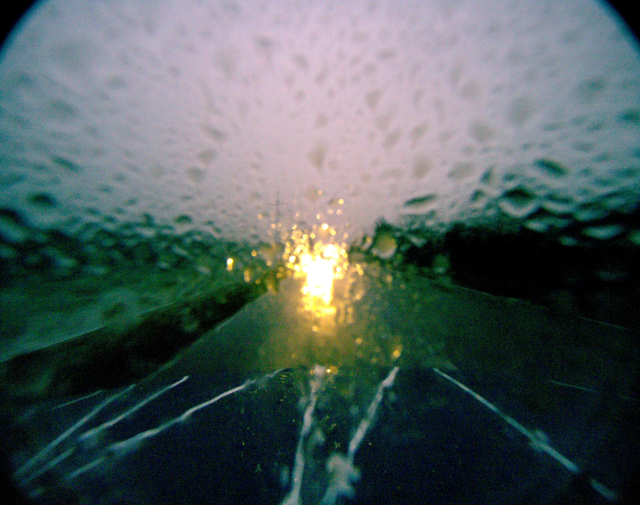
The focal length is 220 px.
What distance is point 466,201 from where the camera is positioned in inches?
673

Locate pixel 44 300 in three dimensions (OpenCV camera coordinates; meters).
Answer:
(-29.42, 4.88, 23.86)

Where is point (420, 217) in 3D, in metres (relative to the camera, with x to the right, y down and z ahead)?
(13.23, -4.96, 29.84)

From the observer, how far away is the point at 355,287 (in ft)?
33.6

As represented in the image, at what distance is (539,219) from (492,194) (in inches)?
121

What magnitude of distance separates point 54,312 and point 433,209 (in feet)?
133

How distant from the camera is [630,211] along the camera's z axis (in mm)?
8799

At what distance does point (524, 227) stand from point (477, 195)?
4.00 meters

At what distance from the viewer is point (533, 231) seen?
465 inches

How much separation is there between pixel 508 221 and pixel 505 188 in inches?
139

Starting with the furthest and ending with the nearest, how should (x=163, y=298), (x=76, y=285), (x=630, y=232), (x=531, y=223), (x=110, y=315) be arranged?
(x=76, y=285) > (x=163, y=298) > (x=110, y=315) > (x=531, y=223) > (x=630, y=232)

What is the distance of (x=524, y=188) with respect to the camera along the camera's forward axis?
498 inches

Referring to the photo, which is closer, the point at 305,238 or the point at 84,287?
the point at 84,287

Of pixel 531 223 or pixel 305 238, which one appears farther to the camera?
pixel 305 238

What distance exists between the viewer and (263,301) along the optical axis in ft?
26.3

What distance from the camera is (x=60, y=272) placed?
2684 inches

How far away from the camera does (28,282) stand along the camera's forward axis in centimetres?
4572

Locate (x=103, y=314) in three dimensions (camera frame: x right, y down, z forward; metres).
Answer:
(-17.15, 4.64, 17.68)

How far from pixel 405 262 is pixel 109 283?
1894 inches

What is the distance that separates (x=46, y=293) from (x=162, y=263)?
46.7m

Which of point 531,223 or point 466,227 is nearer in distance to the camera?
point 531,223

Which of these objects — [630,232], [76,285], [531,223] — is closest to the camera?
[630,232]

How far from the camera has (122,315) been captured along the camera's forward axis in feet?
55.7
